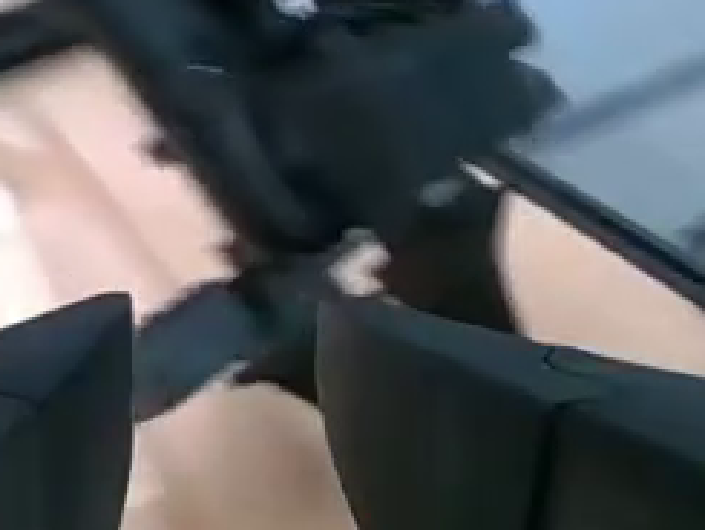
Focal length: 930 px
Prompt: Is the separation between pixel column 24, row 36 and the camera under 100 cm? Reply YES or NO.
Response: YES.

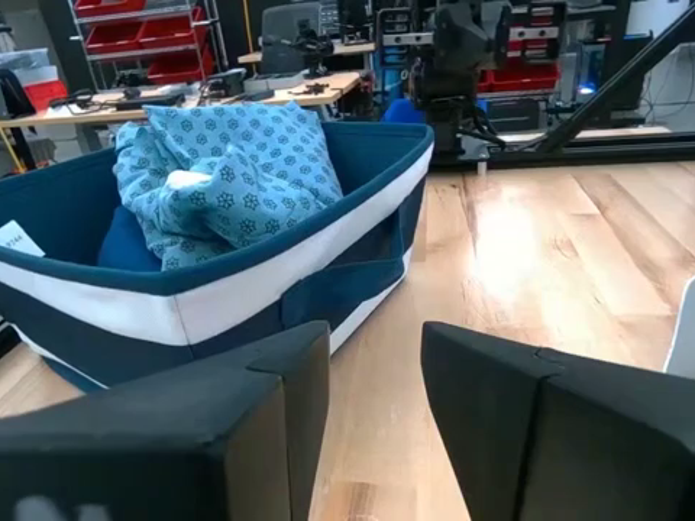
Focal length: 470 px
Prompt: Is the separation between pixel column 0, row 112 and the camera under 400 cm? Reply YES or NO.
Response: YES.

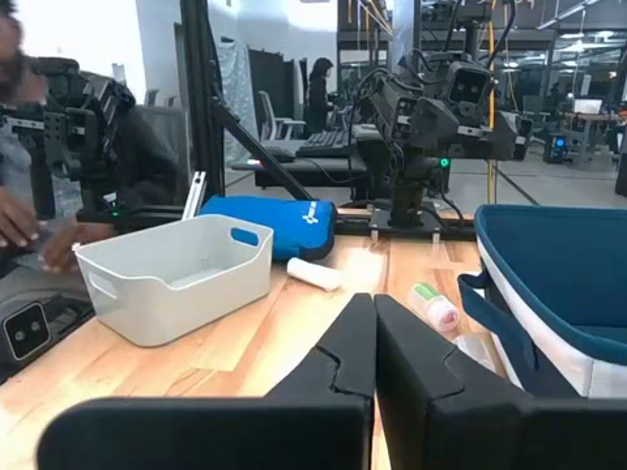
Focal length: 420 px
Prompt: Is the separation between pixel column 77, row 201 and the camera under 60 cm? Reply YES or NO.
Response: NO.

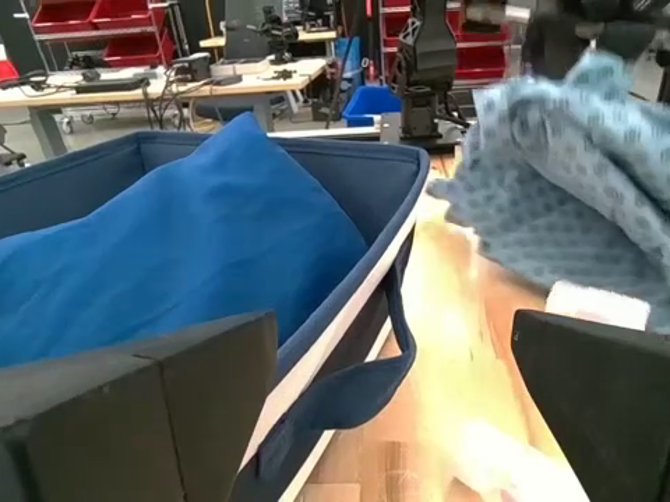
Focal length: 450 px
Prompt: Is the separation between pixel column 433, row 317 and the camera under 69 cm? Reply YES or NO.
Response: YES.

